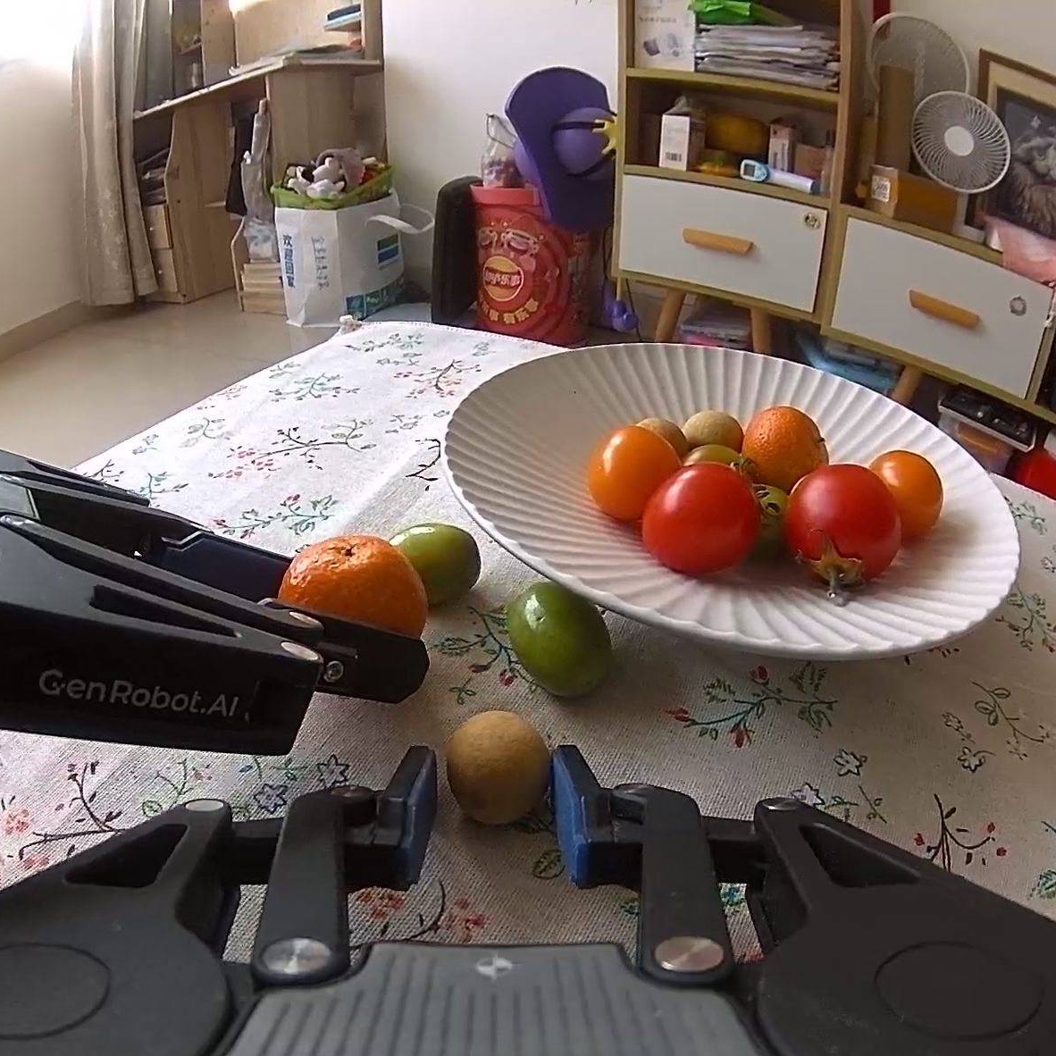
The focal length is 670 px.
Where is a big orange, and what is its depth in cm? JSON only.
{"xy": [355, 578], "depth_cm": 16.5}
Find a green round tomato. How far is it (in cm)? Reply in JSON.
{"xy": [558, 634], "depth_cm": 17.3}
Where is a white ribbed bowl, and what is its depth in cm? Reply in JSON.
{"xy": [519, 445], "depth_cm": 23.5}
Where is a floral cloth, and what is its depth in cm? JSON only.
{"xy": [1040, 756], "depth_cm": 15.3}
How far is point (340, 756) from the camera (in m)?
0.169
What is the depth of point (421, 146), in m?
1.344
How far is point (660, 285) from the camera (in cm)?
102.4
